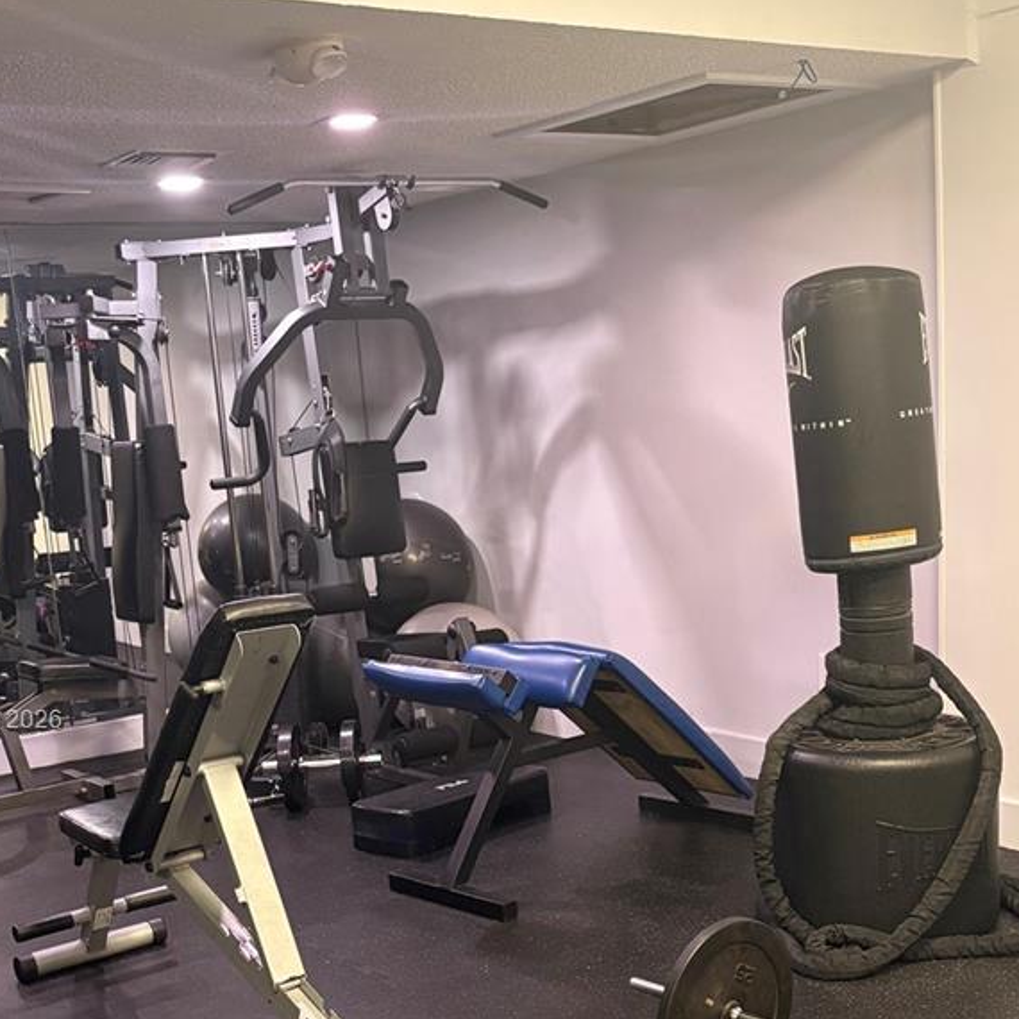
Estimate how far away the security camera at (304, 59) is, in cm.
368.4
